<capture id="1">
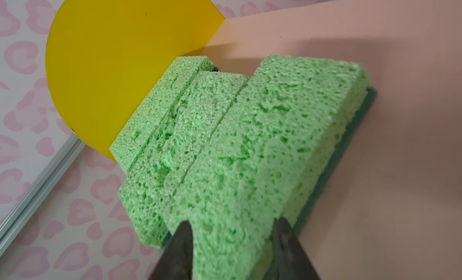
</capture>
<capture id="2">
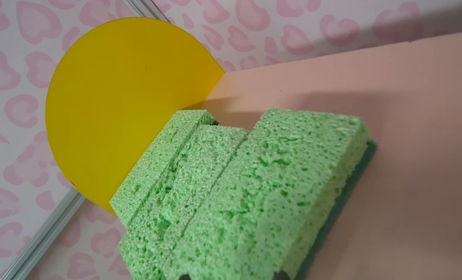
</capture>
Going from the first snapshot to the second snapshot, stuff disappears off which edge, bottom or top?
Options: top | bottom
bottom
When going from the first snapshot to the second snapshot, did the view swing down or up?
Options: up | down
up
